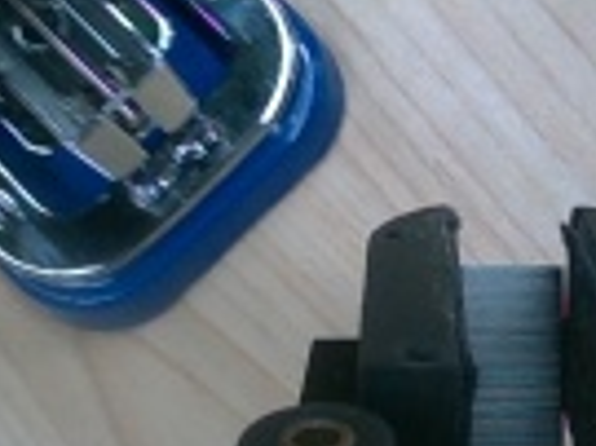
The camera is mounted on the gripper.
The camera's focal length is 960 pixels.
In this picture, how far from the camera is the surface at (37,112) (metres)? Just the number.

0.144

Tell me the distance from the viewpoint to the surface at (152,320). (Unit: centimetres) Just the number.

14.9

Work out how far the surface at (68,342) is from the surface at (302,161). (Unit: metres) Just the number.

0.045

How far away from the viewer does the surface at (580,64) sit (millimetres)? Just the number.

147

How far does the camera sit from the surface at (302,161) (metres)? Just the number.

0.147

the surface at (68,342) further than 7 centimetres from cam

Yes

